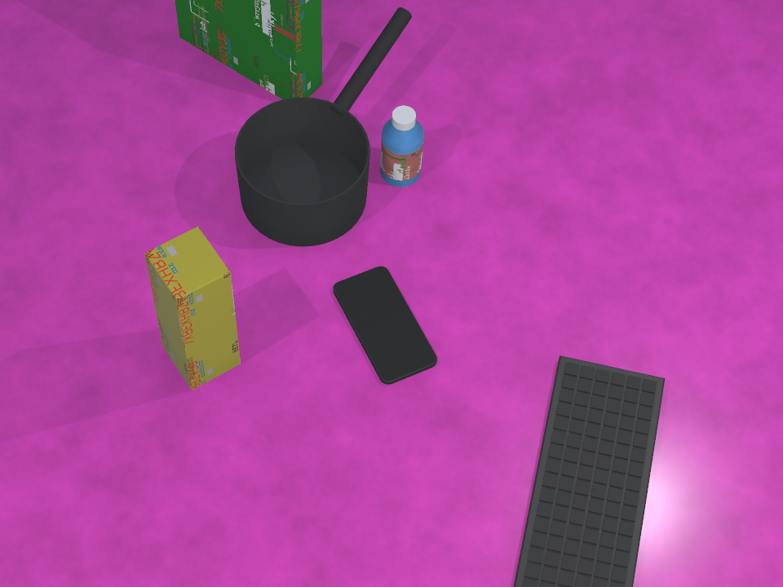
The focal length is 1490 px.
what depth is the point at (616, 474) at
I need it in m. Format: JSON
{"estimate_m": 1.73}
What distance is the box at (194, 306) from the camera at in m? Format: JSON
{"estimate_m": 1.65}
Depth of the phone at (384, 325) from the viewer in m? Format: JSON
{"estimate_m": 1.84}
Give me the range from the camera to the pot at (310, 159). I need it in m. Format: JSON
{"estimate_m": 1.97}
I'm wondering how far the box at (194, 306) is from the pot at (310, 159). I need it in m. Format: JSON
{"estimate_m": 0.40}
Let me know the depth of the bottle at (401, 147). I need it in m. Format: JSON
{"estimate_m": 1.89}
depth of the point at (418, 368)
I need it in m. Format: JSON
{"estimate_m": 1.81}
